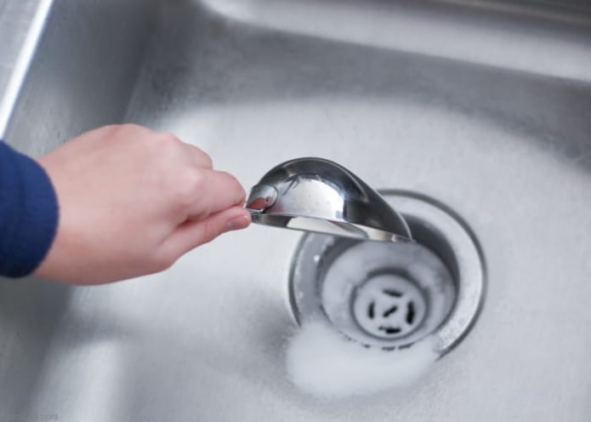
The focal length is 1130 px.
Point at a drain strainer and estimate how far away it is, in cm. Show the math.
Pixel: (394, 280)
Opposite edges: (290, 292), (482, 271)
Apparent span = √((482 - 290)² + (292 - 271)²) = 193 px
Actual span ≈ 11.2 cm
Distance from the camera = focal length × actual span / apparent span = 1130 × 11.2 / 193 = 65.6 cm
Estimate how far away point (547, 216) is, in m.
0.639
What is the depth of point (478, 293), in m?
0.625
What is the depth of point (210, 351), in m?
0.626
